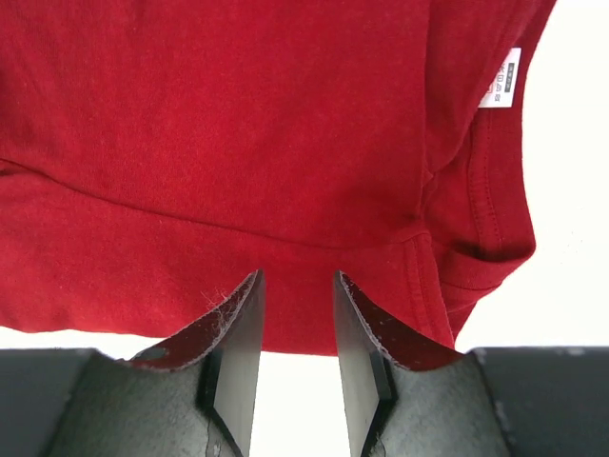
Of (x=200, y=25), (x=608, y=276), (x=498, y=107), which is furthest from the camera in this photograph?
(x=608, y=276)

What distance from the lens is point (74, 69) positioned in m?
0.159

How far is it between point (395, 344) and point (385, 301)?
10.7 cm

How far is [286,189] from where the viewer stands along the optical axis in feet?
0.585

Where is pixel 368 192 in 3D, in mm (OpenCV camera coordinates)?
(32, -18, 179)

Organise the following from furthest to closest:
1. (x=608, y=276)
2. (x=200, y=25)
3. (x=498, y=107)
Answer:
(x=608, y=276) > (x=498, y=107) > (x=200, y=25)

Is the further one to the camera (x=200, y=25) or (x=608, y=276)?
(x=608, y=276)

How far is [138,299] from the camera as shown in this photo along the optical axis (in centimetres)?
18.7

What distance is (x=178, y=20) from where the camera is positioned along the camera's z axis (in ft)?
0.514

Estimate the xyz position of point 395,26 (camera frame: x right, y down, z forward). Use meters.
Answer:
(0.040, -0.089, 0.161)

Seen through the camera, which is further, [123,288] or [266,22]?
[123,288]

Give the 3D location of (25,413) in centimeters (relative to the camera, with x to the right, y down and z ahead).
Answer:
(-2.3, 1.6, 3.1)

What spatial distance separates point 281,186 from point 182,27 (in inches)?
3.16

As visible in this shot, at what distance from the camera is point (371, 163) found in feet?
0.570

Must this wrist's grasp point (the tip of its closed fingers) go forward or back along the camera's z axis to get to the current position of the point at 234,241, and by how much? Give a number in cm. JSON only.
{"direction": "forward", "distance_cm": 3.6}

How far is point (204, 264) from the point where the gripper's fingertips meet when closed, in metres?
0.059

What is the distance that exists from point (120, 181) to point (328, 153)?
10.0 cm

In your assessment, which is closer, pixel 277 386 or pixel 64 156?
pixel 64 156

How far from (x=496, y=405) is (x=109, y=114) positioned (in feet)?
0.598

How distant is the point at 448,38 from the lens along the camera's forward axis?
165 millimetres

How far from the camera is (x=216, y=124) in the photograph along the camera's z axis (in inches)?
6.63

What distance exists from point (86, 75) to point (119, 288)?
10.0 centimetres

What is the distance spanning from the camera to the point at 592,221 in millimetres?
204

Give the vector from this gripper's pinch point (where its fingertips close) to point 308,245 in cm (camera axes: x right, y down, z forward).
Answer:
(0.5, -1.3, 3.9)

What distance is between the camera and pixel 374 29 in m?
0.161

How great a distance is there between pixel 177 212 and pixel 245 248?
0.037 meters

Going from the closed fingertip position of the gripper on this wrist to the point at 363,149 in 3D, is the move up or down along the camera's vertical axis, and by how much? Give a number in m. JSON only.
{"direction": "up", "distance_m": 0.058}
